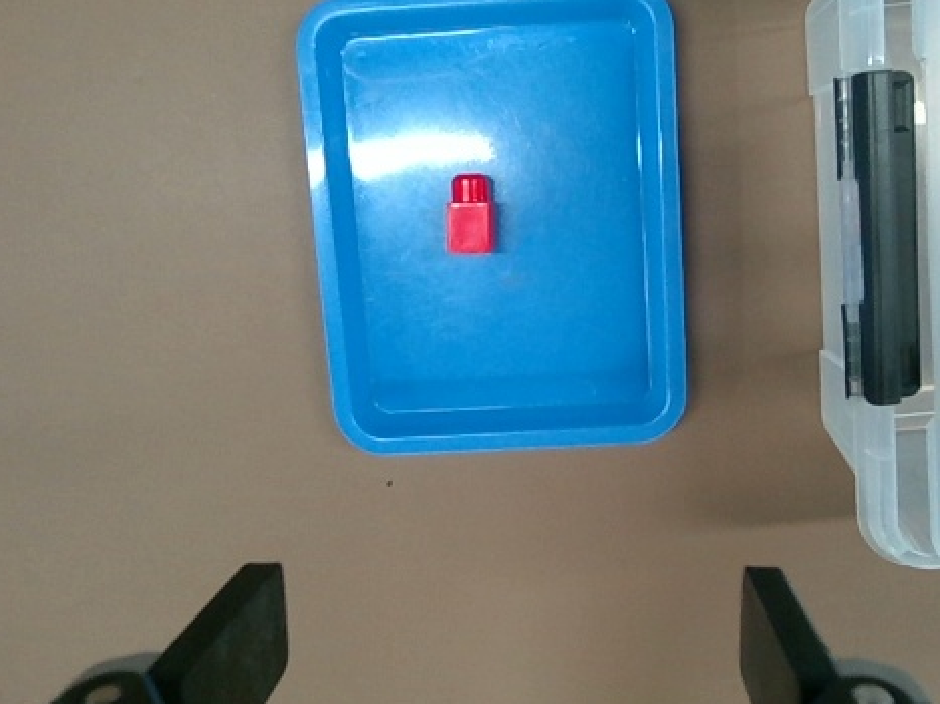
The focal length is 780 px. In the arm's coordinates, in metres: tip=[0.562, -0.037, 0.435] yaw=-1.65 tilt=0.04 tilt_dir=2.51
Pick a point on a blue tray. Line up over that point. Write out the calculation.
Blue tray: pixel (544, 340)
Going straight down, the gripper lands at: (561, 329)
Error right in the picture: about -0.013 m
Error up in the picture: about -0.009 m
Picture right, in the arm's axes = (cos(yaw), sin(yaw)) = (cos(-1.65), sin(-1.65)) = (-0.079, -0.997)
Picture up, in the arm's axes = (-sin(yaw), cos(yaw)) = (0.997, -0.079)
Move = error right * picture right + error up * picture up = -0.013 * (-0.079, -0.997) + (-0.009) * (0.997, -0.079) = (-0.008, 0.014) m
Target = tip + move = (0.562, -0.037) + (-0.008, 0.014) = (0.554, -0.023) m
Distance to move = sqrt((-0.008)^2 + 0.014^2) = 0.016 m
Lined up already (within 0.02 m)? 0.016 < 0.02, so yes
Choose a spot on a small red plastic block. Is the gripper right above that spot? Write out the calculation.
Small red plastic block: pixel (472, 190)
Going straight down, the gripper lands at: (561, 329)
Error right in the picture: about -0.061 m
Error up in the picture: about 0.106 m
Picture right, in the arm's axes = (cos(yaw), sin(yaw)) = (cos(-1.65), sin(-1.65)) = (-0.079, -0.997)
Picture up, in the arm's axes = (-sin(yaw), cos(yaw)) = (0.997, -0.079)
Move = error right * picture right + error up * picture up = -0.061 * (-0.079, -0.997) + 0.106 * (0.997, -0.079) = (0.111, 0.052) m
Target = tip + move = (0.562, -0.037) + (0.111, 0.052) = (0.673, 0.015) m
Distance to move = sqrt(0.111^2 + 0.052^2) = 0.123 m
Lined up (within 0.02 m)? 0.123 >= 0.02, so no
